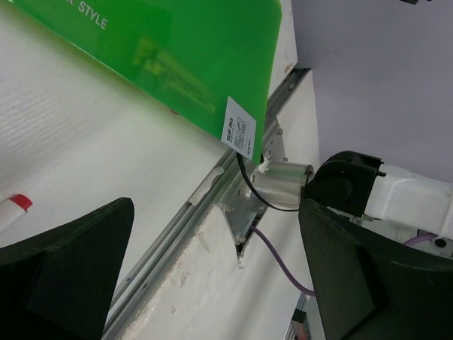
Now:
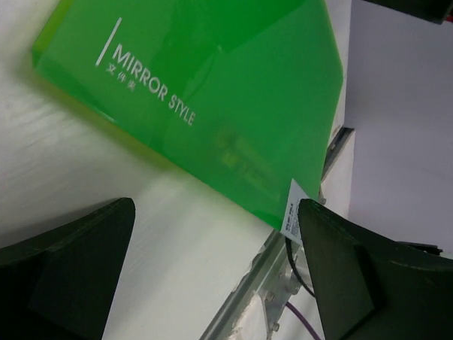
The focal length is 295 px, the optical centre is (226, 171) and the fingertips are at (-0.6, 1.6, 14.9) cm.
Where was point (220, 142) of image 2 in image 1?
[141, 50]
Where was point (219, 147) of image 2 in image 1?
[141, 55]
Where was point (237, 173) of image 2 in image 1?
[163, 80]
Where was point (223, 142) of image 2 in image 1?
[144, 51]
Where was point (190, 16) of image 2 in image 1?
out of view
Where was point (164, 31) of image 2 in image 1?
out of view
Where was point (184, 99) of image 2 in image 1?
[93, 6]
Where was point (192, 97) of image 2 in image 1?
[102, 5]
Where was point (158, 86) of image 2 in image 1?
out of view
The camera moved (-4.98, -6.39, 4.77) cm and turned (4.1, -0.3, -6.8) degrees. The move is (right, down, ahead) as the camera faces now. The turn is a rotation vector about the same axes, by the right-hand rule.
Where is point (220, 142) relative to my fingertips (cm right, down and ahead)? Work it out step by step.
Same point in image 1: (141, 50)
Lens distortion: small
Corrected for the turn = (141, 50) rotated by (-4.1, 0.3, 6.8) degrees = (158, 65)
Disparity in y = 65 - 142 = -77 px
Pixels from centre = 65 - 171 = -106 px
Depth = (focal length * move down - pixels from centre * move ahead) / disparity = (295 * (-6.39) - (-106) * 4.77) / (-77) = (-1885.05 - (-505.62)) / (-77) = -1379.43 / (-77) = 17.9 cm
Right of the camera = (x - centre x) * depth / focal length = (220 - 226) * 17.9 / 295 = -0.4 cm
Down from the camera = (y - centre y) * depth / focal length = (142 - 171) * 17.9 / 295 = -1.8 cm
From the fingertips = (right, down, depth) - fingertips = (-0.4, -1.8, 17.9) - (-0.6, 1.6, 14.9) = (0.2, -3.4, 3.0) cm
Would the fingertips close on that exact spot? no
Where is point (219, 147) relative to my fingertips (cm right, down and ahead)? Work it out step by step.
Same point in image 1: (141, 55)
Lens distortion: small
Corrected for the turn = (141, 55) rotated by (-4.1, 0.3, 6.8) degrees = (158, 70)
Disparity in y = 70 - 147 = -77 px
Pixels from centre = 70 - 171 = -101 px
Depth = (focal length * move down - pixels from centre * move ahead) / disparity = (295 * (-6.39) - (-101) * 4.77) / (-77) = (-1885.05 - (-481.77)) / (-77) = -1403.28 / (-77) = 18.2 cm
Right of the camera = (x - centre x) * depth / focal length = (219 - 226) * 18.2 / 295 = -0.4 cm
Down from the camera = (y - centre y) * depth / focal length = (147 - 171) * 18.2 / 295 = -1.5 cm
From the fingertips = (right, down, depth) - fingertips = (-0.4, -1.5, 18.2) - (-0.6, 1.6, 14.9) = (0.2, -3.1, 3.3) cm
Would the fingertips close on that exact spot? no
